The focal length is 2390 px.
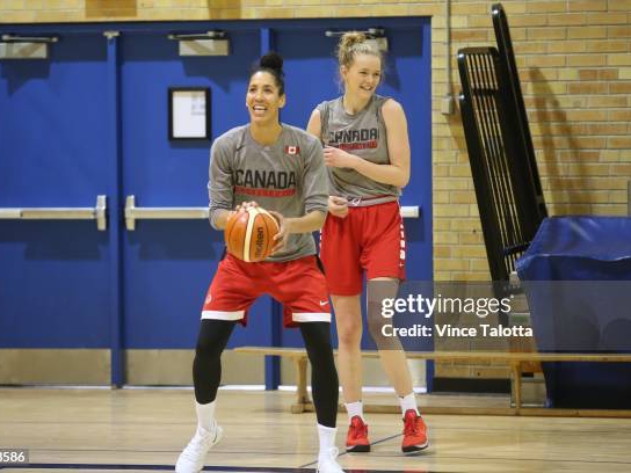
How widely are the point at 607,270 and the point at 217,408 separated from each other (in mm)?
2740

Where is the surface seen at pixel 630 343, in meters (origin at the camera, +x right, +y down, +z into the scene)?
(1.64, 0.56, 12.45)

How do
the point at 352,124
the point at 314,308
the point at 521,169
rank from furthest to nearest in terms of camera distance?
the point at 521,169 > the point at 352,124 > the point at 314,308

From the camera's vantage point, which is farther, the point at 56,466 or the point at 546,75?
the point at 546,75

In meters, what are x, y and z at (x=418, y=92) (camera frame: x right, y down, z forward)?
(0.66, -0.92, 15.29)

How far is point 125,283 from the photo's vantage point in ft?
52.0

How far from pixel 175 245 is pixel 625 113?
3.15m

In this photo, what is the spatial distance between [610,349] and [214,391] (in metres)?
4.04

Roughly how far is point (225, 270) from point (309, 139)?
593mm

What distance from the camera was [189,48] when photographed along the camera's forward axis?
51.2 feet

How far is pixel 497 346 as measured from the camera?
13.6m

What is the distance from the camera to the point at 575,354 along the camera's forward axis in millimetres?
12477

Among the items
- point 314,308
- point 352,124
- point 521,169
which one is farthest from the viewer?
point 521,169

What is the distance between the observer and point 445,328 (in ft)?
49.0

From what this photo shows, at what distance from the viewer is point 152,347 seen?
15830 millimetres

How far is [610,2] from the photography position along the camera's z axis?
14556 mm

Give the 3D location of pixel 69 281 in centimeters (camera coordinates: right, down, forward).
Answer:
(-164, 30, 1592)

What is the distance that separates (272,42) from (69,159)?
1.61m

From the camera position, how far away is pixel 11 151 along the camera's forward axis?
628 inches

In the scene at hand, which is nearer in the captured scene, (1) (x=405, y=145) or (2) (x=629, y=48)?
(1) (x=405, y=145)

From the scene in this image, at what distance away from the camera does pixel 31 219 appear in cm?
1592

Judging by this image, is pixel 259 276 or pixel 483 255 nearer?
pixel 259 276

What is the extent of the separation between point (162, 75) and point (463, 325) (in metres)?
2.64
